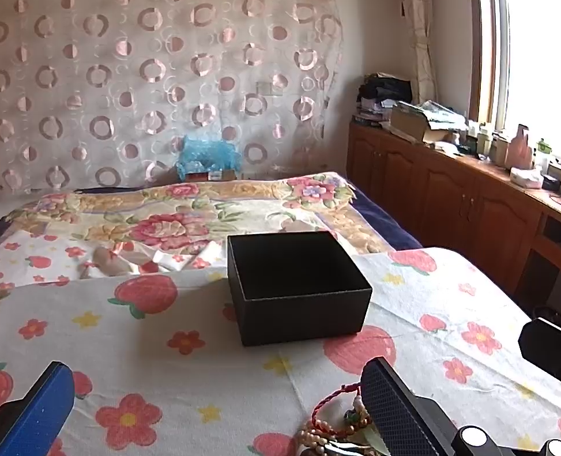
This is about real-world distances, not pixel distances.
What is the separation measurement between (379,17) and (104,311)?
2526 millimetres

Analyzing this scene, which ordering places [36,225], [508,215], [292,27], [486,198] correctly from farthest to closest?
[292,27] → [486,198] → [508,215] → [36,225]

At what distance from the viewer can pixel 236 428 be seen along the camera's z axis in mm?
243

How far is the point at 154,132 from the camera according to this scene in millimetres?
1995

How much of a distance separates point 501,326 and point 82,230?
122.1cm

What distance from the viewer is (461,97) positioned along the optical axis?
186.3 centimetres

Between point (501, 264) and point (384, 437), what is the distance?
5.029 feet

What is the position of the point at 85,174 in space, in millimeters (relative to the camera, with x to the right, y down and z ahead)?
(-1178, -355, 1924)

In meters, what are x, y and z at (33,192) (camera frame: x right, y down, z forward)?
(-1.531, -0.265, 1.832)

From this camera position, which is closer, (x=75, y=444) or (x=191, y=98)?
(x=75, y=444)

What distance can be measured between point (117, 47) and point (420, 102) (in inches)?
72.32

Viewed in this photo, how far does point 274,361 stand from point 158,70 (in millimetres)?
1988

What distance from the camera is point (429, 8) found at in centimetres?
182.2

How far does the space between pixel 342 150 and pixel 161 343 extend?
228.2 centimetres

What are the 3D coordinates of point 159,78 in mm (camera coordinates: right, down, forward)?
(-670, -897, 1876)

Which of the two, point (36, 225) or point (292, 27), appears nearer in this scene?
point (36, 225)

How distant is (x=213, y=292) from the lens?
1.327 feet

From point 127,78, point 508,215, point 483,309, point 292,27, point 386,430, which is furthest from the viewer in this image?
point 292,27

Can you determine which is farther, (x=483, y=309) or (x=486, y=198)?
(x=486, y=198)

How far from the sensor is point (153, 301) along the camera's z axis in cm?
37.8

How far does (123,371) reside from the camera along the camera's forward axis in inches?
11.01

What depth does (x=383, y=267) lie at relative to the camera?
0.49 metres

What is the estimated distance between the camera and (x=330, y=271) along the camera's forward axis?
1.399 feet
